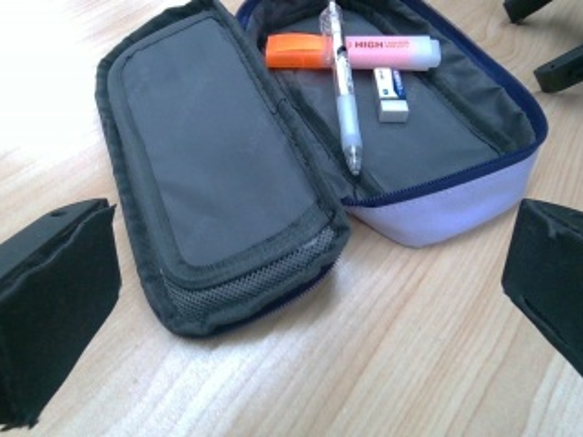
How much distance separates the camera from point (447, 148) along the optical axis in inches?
9.64

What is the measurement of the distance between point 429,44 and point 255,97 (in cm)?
13.2

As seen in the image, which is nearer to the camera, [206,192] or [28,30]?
[206,192]

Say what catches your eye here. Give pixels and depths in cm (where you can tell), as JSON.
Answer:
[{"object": "orange-capped pink highlighter", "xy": [356, 51], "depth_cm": 27.2}, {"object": "small white eraser", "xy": [390, 95], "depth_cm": 25.9}, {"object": "clear pen", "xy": [345, 101]}]

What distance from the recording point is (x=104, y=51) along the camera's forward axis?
306 mm

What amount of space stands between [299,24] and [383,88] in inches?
3.93

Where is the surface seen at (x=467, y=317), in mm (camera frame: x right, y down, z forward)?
(86, 49, 195)

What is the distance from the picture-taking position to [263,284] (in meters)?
0.18

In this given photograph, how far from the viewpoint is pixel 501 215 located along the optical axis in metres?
0.23

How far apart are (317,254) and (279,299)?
0.03m

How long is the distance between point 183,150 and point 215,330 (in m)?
0.10

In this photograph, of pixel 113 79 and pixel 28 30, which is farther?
pixel 28 30

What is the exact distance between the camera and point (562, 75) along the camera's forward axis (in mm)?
272

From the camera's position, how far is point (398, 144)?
24.8 cm

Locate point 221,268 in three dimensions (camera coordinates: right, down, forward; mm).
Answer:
(-33, 23, 183)

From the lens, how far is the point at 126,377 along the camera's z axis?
17.5cm

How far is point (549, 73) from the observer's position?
272mm

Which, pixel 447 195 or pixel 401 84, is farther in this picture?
pixel 401 84
